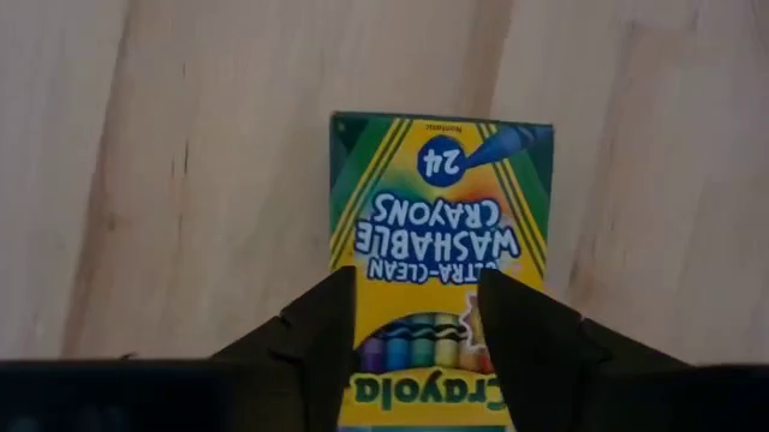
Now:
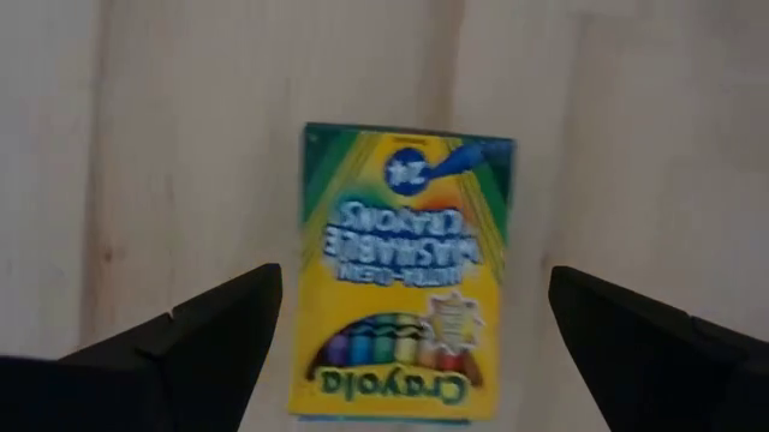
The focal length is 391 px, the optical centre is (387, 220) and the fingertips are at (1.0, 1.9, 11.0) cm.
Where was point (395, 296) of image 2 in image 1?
[432, 294]
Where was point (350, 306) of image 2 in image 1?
[384, 307]
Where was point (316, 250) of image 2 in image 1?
[346, 246]
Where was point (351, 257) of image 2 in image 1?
[383, 254]
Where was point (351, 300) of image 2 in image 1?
[385, 300]
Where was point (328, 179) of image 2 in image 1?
[358, 170]
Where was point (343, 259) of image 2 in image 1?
[374, 256]
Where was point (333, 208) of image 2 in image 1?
[363, 201]
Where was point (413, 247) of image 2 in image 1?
[450, 242]
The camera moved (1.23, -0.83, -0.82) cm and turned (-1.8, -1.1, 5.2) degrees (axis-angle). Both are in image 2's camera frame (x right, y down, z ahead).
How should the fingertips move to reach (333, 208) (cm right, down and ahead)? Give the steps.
Same point in image 1: (363, 201)
Lens distortion: small
With the camera's turn undone = (363, 201) rotated by (1.8, 1.1, -5.2) degrees = (368, 191)
Parallax in x = 368 - 333 = 35 px
Pixels from centre = 368 - 387 = -19 px
Depth = (focal length × move right - pixels from centre × move ahead) / parallax = (391 × 1.23 - (-19) × (-0.82)) / 35 = (480.93 - 15.58) / 35 = 465.35 / 35 = 13.3 cm
Right of the camera = (x - centre x) × depth / focal length = (333 - 387) × 13.3 / 391 = -1.8 cm
Down from the camera = (y - centre y) × depth / focal length = (208 - 220) × 13.3 / 391 = -0.4 cm
From the fingertips = (right, down, depth) - fingertips = (-1.8, -0.4, 13.3) - (1.0, 1.9, 11.0) = (-2.8, -2.3, 2.3) cm
Between the fingers? no
